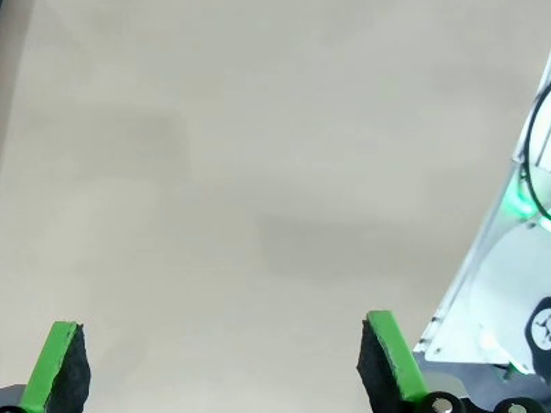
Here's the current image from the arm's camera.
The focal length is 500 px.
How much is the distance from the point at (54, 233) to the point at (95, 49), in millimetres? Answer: 99 mm.
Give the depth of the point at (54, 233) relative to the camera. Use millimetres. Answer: 243 mm.
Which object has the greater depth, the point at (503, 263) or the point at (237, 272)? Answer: The point at (503, 263).
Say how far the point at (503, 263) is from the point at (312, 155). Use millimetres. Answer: 313 mm.
